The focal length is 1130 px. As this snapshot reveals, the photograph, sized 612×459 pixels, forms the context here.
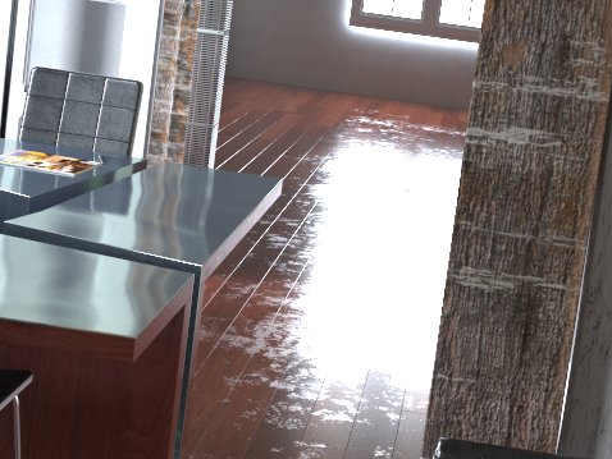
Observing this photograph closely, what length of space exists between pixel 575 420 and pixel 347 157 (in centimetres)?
655

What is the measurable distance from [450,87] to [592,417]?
978cm

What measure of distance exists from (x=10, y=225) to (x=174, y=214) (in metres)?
0.49

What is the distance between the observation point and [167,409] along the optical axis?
3001 mm

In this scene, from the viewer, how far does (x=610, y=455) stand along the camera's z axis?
5.19 feet

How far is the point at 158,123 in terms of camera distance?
16.0ft

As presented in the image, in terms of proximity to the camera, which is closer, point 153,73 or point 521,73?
point 521,73

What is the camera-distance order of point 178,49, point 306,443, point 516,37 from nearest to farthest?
point 516,37 → point 306,443 → point 178,49

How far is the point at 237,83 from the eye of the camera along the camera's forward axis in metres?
11.0

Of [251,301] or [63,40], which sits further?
[63,40]

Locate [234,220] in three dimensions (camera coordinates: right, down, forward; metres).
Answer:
(-0.21, -0.03, 3.51)

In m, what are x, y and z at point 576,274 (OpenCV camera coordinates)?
(0.36, 0.06, 1.49)

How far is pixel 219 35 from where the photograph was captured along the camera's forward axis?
185 inches

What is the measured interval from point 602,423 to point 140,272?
1587 mm

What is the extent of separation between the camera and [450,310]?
1.53 meters

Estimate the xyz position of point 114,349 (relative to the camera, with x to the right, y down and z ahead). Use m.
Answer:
(-0.40, 0.25, 2.52)

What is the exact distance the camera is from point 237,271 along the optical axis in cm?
524

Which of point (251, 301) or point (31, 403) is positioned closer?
point (31, 403)

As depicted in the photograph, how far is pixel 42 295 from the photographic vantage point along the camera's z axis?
2.69 meters

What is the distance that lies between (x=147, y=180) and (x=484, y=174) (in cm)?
252

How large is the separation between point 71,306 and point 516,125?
1.46m

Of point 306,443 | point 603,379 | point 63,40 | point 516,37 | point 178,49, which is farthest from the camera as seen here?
point 63,40

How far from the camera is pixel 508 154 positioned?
1.47 m
